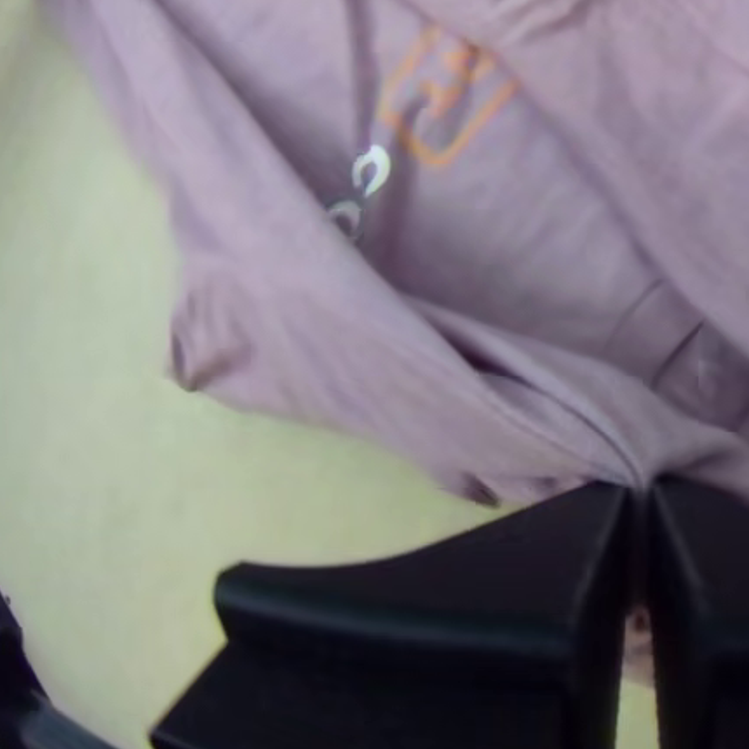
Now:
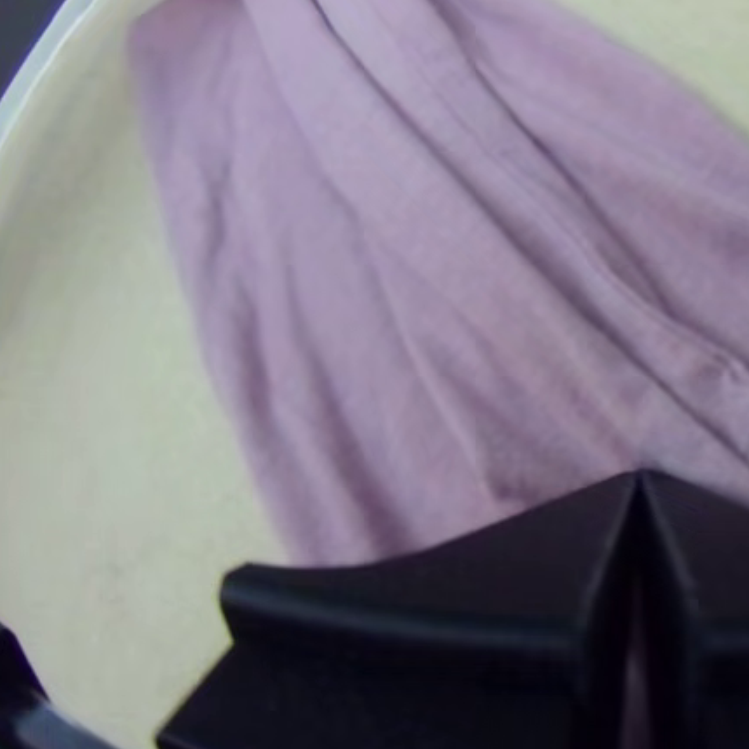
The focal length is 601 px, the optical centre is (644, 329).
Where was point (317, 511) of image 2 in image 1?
[254, 96]
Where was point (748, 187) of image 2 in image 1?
out of view
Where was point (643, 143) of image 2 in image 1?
out of view
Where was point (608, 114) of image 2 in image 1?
out of view
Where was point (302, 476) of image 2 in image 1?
[244, 85]
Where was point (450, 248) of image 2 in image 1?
out of view
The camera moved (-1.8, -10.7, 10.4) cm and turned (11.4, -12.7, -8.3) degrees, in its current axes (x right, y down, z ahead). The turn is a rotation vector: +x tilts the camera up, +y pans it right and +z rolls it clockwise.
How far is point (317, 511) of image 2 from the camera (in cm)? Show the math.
In image 1: (254, 96)
Lens distortion: too large to triangulate
Estimated depth ~ 11.7 cm
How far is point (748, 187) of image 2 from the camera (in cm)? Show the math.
In image 1: out of view, so can't triangulate
Estimated depth ~ 12.4 cm
